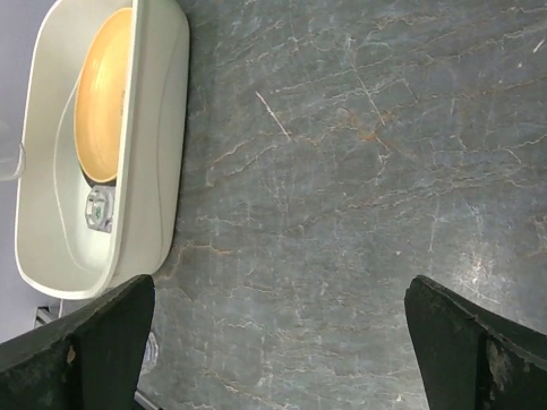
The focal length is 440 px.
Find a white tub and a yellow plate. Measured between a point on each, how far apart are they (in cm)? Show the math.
White tub: at (68, 261), depth ≈ 59.4 cm
Yellow plate: at (103, 74), depth ≈ 55.9 cm
Difference in the image plane ≈ 24.8 cm
Depth difference = 59.4 - 55.9 = 3.5 cm
Total distance = √(difference in the image plane² + depth difference²) = √(24.8² + 3.5²) = 25.0 cm
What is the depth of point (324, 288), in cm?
33.9
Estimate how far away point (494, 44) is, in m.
0.269
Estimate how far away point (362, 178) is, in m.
0.324
